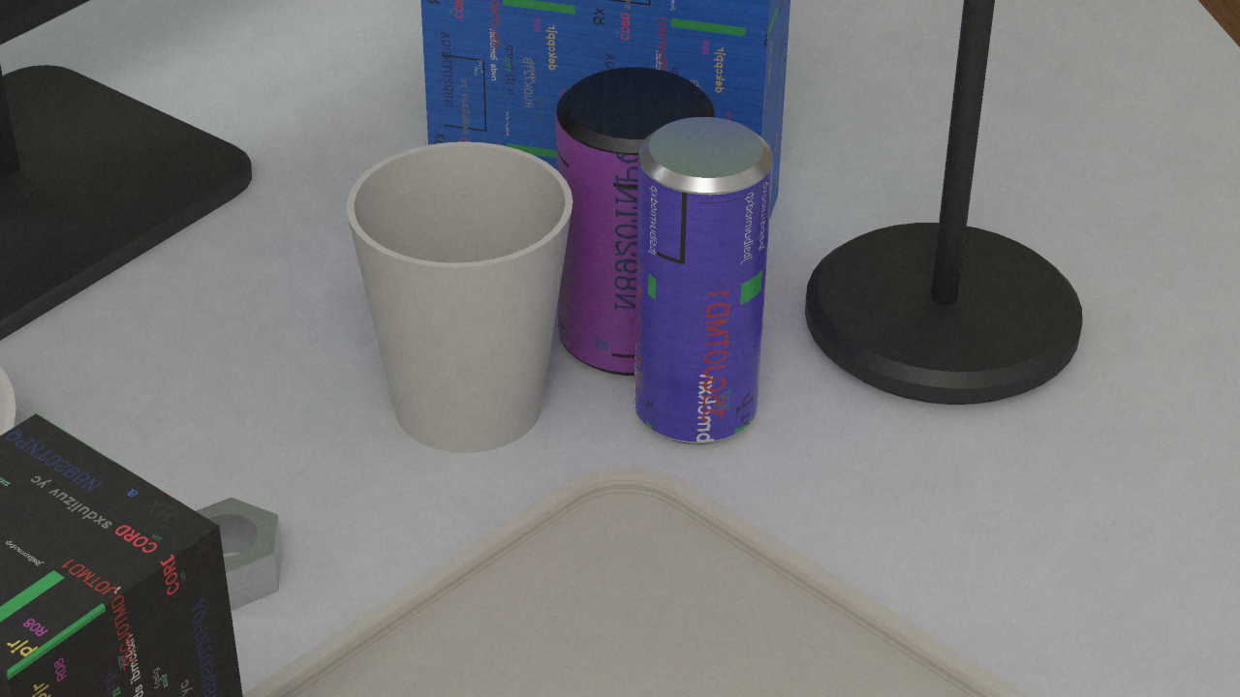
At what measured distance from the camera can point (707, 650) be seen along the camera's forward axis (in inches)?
31.94

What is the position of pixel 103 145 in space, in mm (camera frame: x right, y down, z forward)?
(-257, -101, 1074)

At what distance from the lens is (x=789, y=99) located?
3.725ft

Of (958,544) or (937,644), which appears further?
(958,544)

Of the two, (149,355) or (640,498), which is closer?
(640,498)

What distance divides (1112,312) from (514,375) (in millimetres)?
290

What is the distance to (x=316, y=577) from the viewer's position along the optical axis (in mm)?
845

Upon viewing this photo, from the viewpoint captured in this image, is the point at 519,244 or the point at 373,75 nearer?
the point at 519,244

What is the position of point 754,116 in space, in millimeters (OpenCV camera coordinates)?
(60, -104, 965)

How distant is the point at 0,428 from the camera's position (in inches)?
34.12

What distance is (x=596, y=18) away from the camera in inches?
37.57

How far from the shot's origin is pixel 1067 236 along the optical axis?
3.401 ft

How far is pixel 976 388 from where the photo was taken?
3.027 ft

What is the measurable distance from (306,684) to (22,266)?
301 millimetres

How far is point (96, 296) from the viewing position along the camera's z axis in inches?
38.98

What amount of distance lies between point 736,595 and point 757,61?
0.249 metres

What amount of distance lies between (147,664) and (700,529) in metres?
0.346
